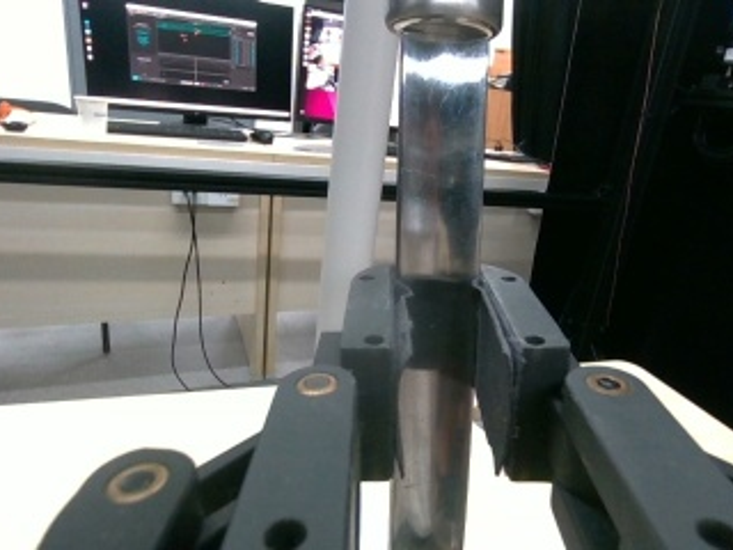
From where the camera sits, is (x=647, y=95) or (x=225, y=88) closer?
(x=647, y=95)

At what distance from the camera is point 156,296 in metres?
1.393

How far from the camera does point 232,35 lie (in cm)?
152.7

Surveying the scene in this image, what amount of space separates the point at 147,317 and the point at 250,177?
0.631m

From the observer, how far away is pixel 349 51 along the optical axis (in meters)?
0.158

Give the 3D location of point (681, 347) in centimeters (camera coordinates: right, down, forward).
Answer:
(83.9, 19.2, 127.8)

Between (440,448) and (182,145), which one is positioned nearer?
(440,448)

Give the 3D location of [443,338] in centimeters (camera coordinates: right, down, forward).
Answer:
(1.5, 1.2, 9.5)

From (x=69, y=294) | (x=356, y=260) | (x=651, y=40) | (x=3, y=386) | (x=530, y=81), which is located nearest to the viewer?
(x=356, y=260)

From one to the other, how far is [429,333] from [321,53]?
1.660m

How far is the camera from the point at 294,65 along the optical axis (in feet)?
5.246

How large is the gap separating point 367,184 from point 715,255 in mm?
1345

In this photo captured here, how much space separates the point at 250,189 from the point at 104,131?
0.565 m

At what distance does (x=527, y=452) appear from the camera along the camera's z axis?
0.256ft

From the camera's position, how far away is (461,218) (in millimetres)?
94

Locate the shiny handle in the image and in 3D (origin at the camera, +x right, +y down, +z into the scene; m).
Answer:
[440, 230], at (0.014, -0.009, 0.095)

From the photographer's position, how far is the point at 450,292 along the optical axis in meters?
0.095

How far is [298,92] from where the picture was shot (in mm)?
1617
